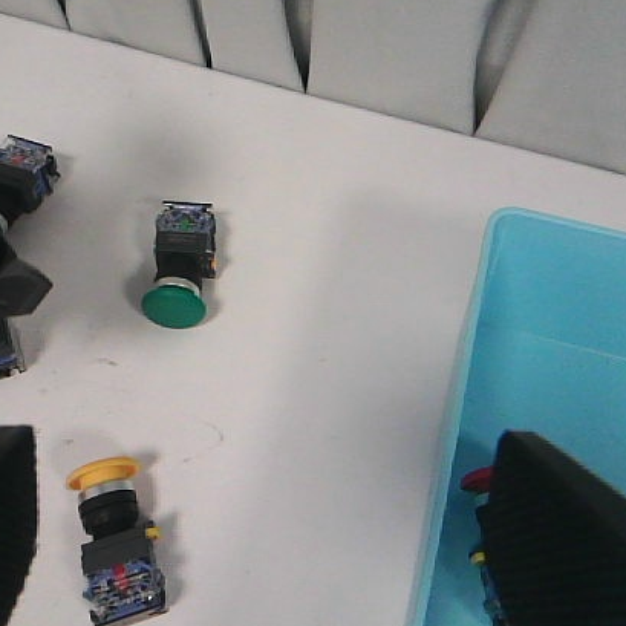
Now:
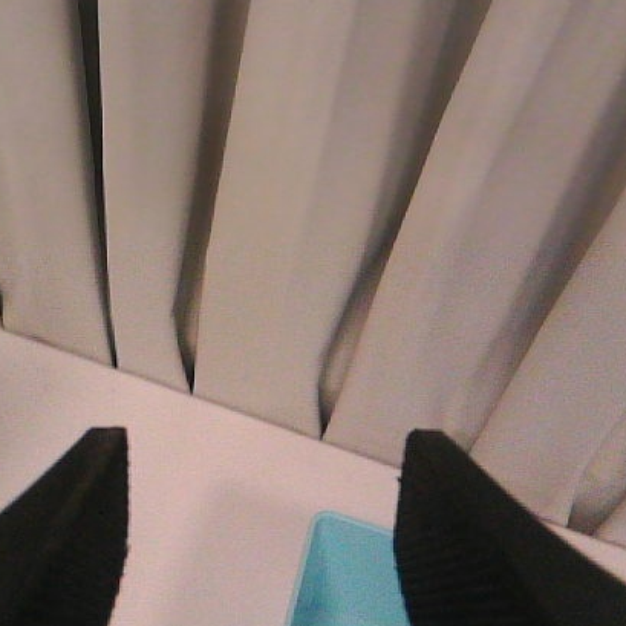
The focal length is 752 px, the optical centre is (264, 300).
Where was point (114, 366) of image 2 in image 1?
[208, 67]
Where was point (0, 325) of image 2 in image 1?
[68, 26]
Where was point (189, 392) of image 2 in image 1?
[303, 91]
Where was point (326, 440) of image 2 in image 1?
[481, 135]
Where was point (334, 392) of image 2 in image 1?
[496, 70]
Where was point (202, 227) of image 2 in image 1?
out of view
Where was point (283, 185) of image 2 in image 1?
out of view
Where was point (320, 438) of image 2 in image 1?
[473, 133]
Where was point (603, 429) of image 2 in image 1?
out of view
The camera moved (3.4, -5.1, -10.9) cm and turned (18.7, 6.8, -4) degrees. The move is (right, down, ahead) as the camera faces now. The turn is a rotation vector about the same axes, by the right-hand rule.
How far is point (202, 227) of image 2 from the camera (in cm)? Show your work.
Same point in image 1: out of view, so can't triangulate
Depth by eye ≈ 55.9 cm
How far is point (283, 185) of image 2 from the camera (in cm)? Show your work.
Same point in image 1: out of view, so can't triangulate
Depth by eye ≈ 49.1 cm
